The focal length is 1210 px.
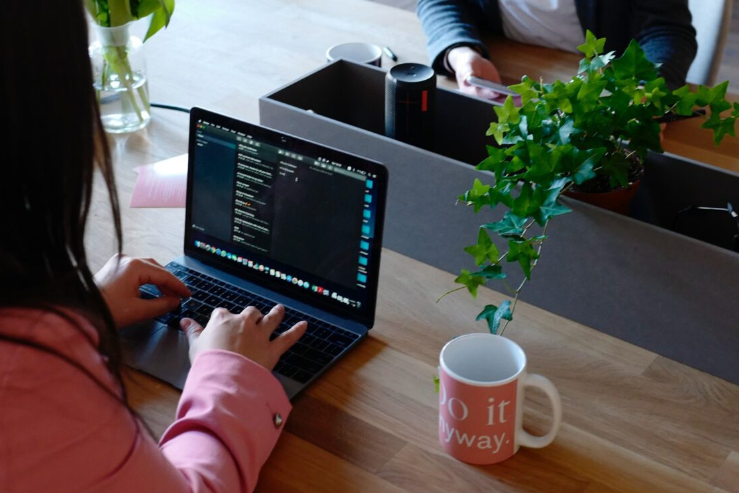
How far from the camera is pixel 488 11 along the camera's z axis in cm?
216

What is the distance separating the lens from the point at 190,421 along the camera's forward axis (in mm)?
1134

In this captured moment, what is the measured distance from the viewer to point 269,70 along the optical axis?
1967mm

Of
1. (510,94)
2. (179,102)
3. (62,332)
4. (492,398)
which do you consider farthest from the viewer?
(179,102)

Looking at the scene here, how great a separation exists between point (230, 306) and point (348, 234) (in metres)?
0.17

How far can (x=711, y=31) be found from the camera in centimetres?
209

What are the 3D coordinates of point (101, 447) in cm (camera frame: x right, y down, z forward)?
(-20, 15, 91)

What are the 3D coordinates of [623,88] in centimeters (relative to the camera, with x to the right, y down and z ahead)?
(28, -17, 131)

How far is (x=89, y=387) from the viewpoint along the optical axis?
2.97 feet

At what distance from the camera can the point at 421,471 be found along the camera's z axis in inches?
46.6

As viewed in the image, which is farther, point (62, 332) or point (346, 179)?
point (346, 179)

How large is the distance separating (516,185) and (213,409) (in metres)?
0.40

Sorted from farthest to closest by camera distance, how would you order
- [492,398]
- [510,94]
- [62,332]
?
[510,94]
[492,398]
[62,332]

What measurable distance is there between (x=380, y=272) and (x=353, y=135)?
17cm

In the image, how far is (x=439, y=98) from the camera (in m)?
1.59

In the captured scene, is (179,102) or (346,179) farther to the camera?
(179,102)

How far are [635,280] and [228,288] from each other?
0.46 metres

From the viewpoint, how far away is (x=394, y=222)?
1.50 meters

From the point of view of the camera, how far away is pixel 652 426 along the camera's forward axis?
123 centimetres

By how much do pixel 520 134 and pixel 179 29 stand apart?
1.00 meters

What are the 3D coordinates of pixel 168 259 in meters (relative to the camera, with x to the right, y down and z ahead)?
(-0.25, 0.02, 1.48)

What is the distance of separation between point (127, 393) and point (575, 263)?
50 cm

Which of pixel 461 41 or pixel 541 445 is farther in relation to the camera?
pixel 461 41
